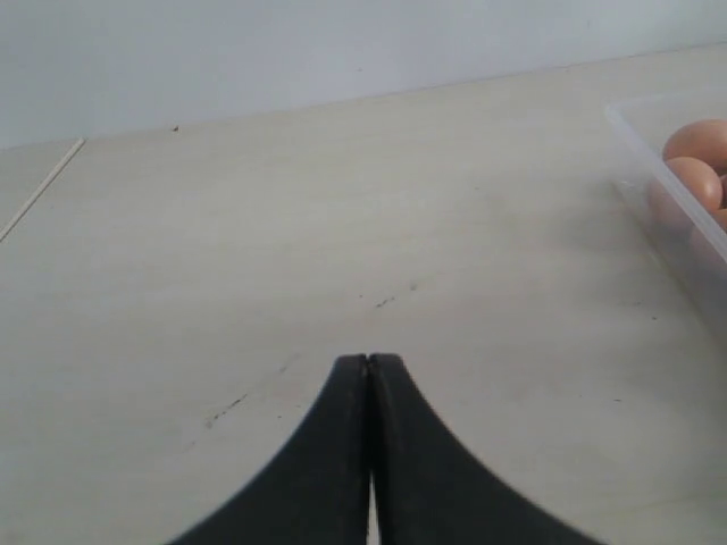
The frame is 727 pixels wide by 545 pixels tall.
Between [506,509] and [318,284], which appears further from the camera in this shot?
[318,284]

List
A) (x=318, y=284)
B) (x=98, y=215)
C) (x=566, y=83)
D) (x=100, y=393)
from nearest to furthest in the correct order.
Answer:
(x=100, y=393), (x=318, y=284), (x=98, y=215), (x=566, y=83)

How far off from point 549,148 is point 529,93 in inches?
4.95

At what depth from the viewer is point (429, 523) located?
2.42 inches

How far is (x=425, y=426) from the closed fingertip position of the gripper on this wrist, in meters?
0.034

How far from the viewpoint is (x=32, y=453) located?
0.319 meters

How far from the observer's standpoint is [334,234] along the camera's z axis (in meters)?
0.447

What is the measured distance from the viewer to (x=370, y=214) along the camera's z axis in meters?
0.462

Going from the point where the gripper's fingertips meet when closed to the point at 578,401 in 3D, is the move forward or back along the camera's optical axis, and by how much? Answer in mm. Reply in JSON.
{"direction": "forward", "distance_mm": 172}

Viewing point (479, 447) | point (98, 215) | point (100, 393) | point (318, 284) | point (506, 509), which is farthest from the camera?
point (98, 215)

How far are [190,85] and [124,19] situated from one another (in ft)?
0.298

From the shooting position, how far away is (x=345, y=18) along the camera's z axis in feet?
1.995

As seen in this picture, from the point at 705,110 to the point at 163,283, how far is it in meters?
0.428

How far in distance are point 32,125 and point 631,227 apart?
65.8 centimetres

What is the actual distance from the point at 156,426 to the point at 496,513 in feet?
0.973

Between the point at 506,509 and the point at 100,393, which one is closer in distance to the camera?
the point at 506,509

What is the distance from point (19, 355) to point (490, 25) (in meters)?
0.545

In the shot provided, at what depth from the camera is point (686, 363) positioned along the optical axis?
0.989ft

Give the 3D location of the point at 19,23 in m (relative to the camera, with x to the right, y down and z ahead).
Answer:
(-0.364, -0.239, 0.601)

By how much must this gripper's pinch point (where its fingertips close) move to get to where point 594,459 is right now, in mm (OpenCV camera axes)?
(108, 68, 147)

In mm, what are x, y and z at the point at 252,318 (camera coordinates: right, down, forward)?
(-74, 48, 380)

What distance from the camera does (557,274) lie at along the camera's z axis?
37.1 cm

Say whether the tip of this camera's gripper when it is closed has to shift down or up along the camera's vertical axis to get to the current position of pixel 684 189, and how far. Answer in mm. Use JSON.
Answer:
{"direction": "up", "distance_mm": 65}

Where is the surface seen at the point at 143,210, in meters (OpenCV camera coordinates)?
(-0.202, -0.034, 0.522)

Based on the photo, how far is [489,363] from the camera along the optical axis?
32.0 cm

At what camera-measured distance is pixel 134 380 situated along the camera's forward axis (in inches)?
13.85

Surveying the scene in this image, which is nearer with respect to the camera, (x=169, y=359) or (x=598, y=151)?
(x=169, y=359)
